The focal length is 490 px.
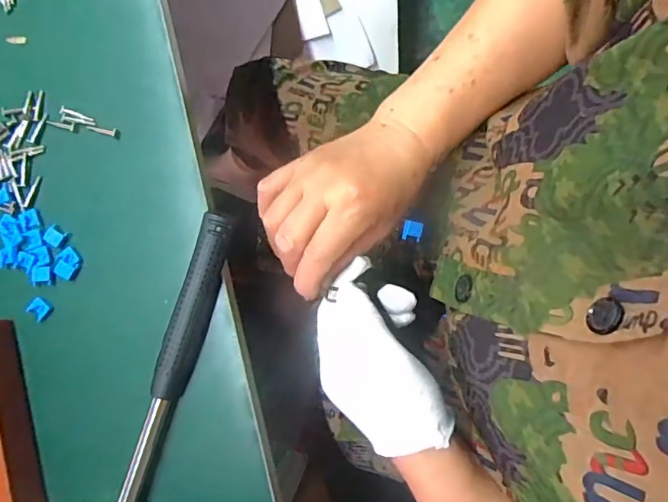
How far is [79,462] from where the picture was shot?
0.347 meters

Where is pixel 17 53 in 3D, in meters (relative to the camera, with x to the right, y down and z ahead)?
(-0.250, -0.156, 0.390)

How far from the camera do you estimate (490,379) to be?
0.917 feet

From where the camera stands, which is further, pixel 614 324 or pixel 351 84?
pixel 351 84

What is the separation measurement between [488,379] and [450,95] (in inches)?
7.98

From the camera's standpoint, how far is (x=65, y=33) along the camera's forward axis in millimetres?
389

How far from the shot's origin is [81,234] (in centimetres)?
36.6

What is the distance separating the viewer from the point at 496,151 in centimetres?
32.0

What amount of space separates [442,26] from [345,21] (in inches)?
16.03

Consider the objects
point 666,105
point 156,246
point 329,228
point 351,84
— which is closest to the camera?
point 666,105

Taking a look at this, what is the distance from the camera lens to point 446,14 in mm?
1177

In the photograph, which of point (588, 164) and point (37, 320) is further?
point (37, 320)

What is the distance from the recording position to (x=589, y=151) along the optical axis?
0.763 feet

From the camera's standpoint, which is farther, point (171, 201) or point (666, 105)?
point (171, 201)

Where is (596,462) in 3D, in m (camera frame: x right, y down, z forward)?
(0.115, 0.092, 0.216)

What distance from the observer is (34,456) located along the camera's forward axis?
34.4cm

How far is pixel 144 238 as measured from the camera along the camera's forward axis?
0.362 meters

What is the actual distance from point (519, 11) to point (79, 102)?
33.4 centimetres

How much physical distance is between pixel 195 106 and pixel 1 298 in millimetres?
548

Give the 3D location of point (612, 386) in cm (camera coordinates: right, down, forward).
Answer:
(12.2, 5.9, 21.5)

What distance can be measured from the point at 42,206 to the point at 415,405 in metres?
0.306

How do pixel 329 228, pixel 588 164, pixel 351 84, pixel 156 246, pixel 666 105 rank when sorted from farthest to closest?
pixel 351 84, pixel 156 246, pixel 329 228, pixel 588 164, pixel 666 105

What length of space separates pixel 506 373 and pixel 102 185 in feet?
1.012
